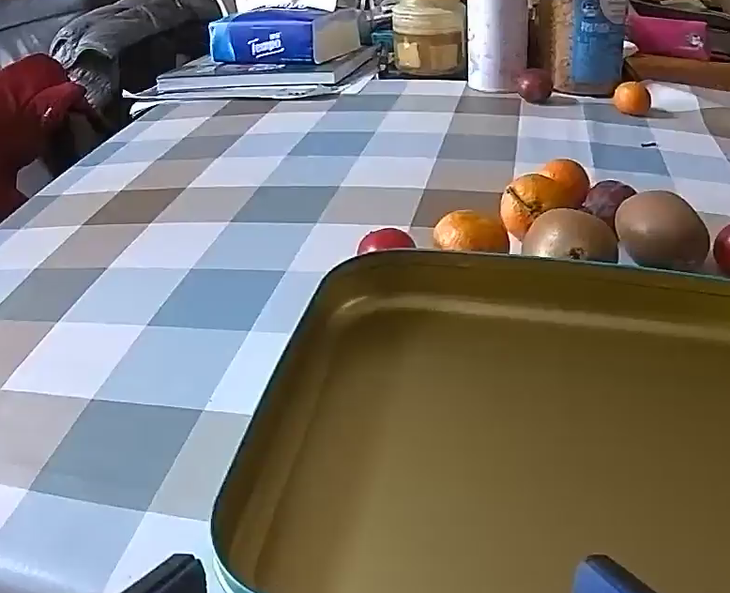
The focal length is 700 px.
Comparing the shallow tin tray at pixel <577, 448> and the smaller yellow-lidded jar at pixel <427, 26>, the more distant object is the smaller yellow-lidded jar.
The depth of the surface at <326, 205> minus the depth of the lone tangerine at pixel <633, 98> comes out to -15 centimeters.
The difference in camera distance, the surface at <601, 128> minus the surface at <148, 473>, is 34 centimeters.
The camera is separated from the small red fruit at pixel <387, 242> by 39 centimeters.
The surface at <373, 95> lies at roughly 74 centimeters from the camera.
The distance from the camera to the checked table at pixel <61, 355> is 37 centimeters.
